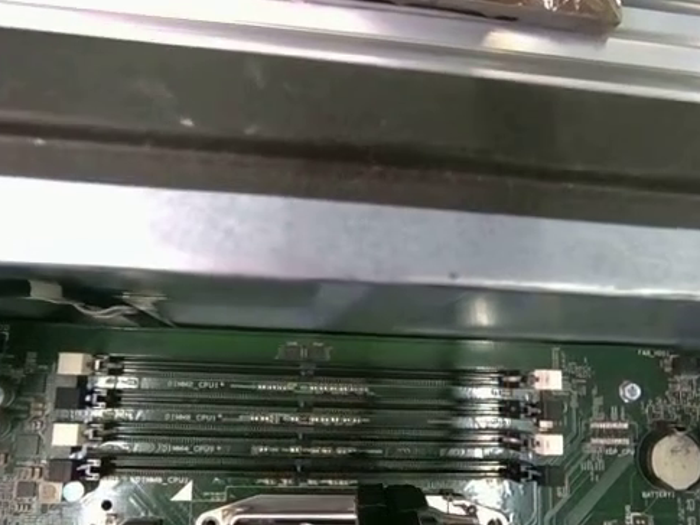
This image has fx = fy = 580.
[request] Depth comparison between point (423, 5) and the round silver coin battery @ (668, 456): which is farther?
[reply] point (423, 5)
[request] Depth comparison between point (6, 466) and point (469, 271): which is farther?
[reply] point (6, 466)
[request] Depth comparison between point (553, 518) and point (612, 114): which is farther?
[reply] point (553, 518)
